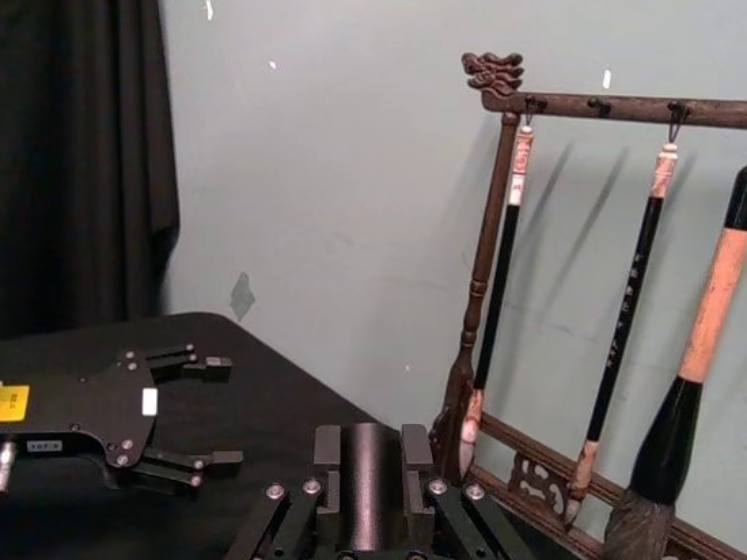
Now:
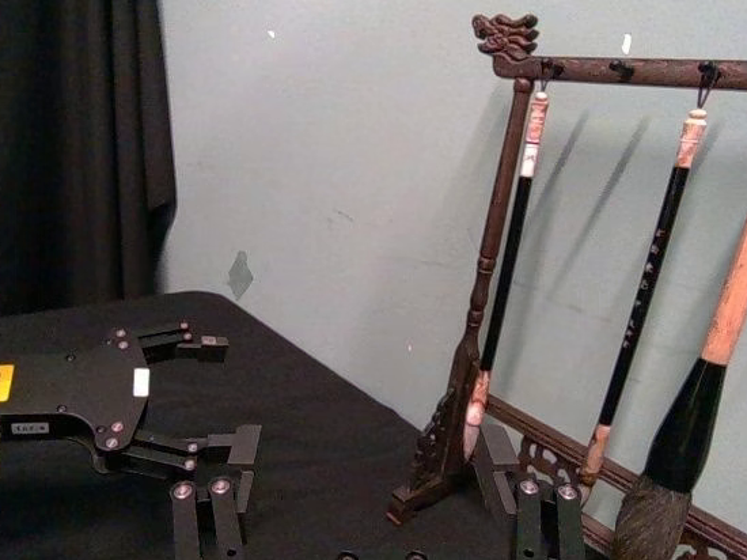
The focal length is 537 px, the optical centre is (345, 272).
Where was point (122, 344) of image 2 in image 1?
[131, 365]
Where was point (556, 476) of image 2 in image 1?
[548, 491]
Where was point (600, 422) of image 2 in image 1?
[588, 438]
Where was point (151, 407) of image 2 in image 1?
[159, 425]
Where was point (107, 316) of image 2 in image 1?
[114, 337]
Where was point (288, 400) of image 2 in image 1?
[289, 419]
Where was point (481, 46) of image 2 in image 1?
[470, 82]
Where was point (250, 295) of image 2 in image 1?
[252, 316]
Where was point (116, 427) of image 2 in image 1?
[126, 445]
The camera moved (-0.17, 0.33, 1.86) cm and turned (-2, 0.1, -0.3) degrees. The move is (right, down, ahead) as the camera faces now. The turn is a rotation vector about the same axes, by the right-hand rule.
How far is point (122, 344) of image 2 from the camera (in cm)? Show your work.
Same point in image 1: (131, 365)
Lens distortion: small
With the camera's turn undone = (131, 365) rotated by (2, -0.1, 0.3) degrees = (131, 345)
Shift in x = 131 - 122 = 9 px, too small to triangulate
Depth by eye ~ 32.6 cm
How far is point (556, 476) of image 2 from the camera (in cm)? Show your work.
Same point in image 1: (548, 491)
Lens distortion: small
With the camera's turn undone = (548, 491) rotated by (2, -0.1, 0.3) degrees = (543, 470)
Shift in x = 543 - 556 = -13 px
Pixels from centre = 543 - 345 = 198 px
Depth = (focal length * move right - pixels from centre * move ahead) / shift = (537 * (-0.17) - 198 * 1.86) / (-13) = (-91.29 - 368.28) / (-13) = -459.57 / (-13) = 35.4 cm
